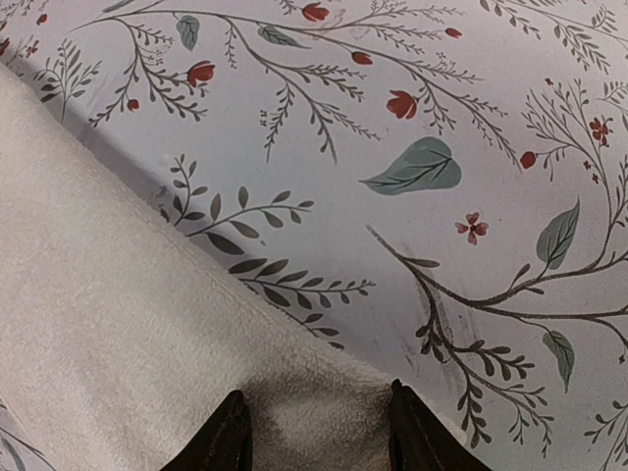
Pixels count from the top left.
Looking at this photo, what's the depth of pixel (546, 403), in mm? Close to 93mm.
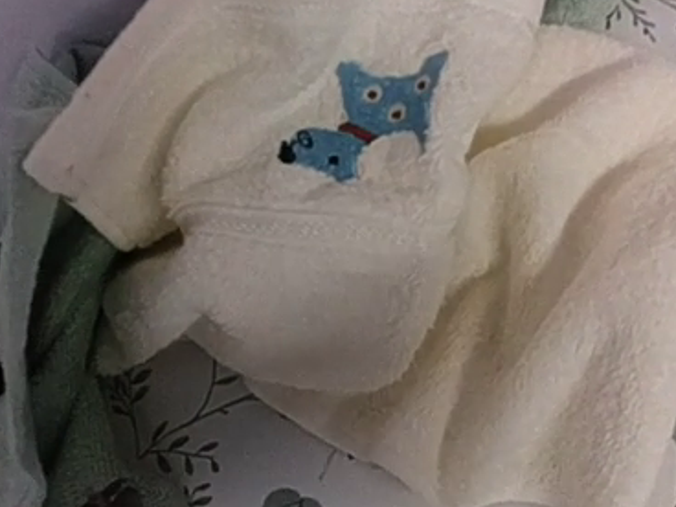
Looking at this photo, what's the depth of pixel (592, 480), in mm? Close to 148mm.
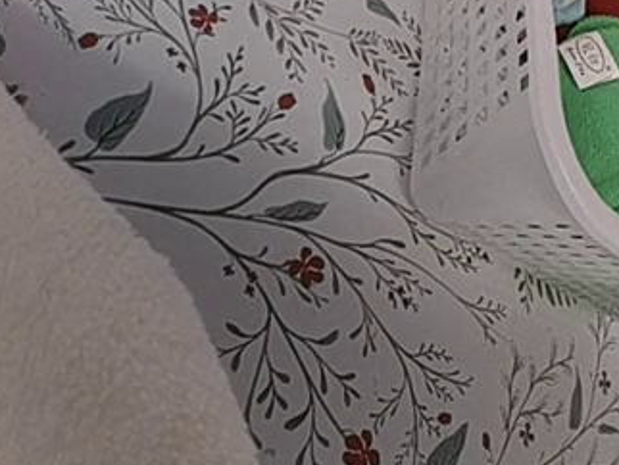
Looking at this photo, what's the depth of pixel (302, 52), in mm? Close to 273mm.
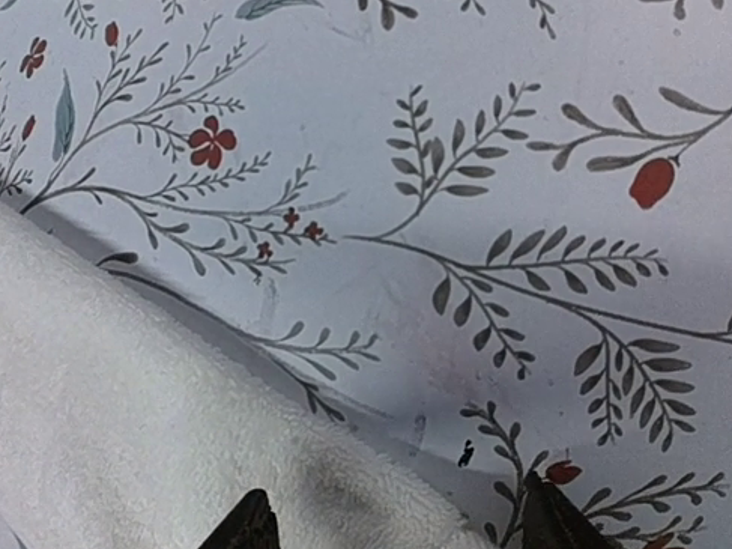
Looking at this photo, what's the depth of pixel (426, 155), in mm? Close to 103mm.
